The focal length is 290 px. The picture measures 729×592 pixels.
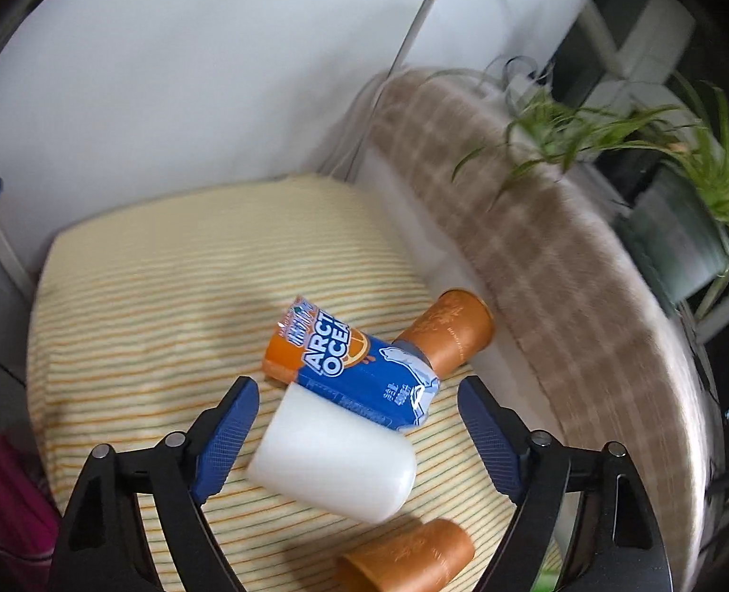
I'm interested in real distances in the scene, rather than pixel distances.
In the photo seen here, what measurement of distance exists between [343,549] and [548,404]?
22.9 centimetres

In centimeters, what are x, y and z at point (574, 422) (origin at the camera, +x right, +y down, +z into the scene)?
(20.2, 12.0, 20.6)

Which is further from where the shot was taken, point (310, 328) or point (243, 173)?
point (243, 173)

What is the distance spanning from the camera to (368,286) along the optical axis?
31.6cm

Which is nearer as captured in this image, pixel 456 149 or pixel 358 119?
pixel 456 149

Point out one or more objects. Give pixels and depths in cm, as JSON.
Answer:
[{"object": "striped cushion", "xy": [142, 308], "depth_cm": 20.9}, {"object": "white cup", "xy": [337, 457], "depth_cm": 14.6}]

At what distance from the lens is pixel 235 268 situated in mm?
270

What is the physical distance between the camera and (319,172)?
1.456ft

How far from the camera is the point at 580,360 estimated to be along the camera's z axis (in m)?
0.201

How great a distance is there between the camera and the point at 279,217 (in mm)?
328

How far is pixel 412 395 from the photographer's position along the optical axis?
0.632ft

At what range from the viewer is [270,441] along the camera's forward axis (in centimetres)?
13.7

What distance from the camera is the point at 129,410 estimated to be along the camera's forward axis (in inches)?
6.33

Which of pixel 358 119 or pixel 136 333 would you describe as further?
pixel 358 119

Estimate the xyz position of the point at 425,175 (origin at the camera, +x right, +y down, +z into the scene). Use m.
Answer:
(0.073, -0.144, 0.322)

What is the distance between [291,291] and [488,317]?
0.631 ft

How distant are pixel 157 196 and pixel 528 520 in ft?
1.585

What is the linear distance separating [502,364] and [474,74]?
1.462 feet
